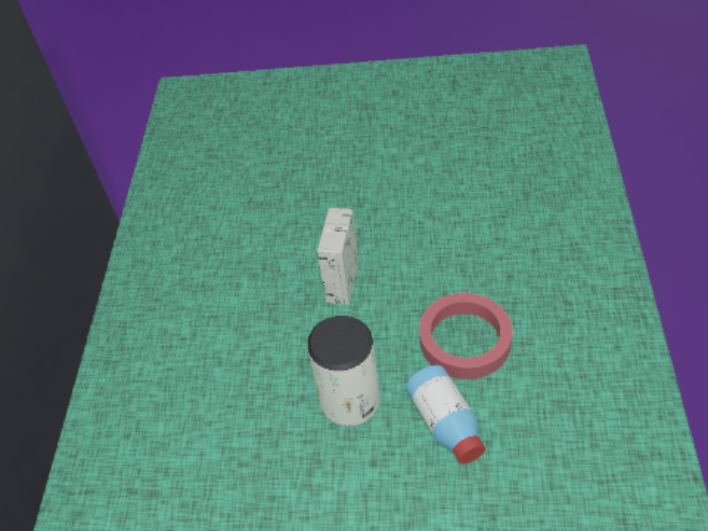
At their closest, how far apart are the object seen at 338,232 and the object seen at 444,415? About 15 cm.
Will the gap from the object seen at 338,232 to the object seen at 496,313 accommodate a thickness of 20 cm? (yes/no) No.
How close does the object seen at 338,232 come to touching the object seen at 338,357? About 10 cm.
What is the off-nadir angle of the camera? About 40°.
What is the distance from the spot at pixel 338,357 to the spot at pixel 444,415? About 13 cm.
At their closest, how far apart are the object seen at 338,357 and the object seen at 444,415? About 3 cm.
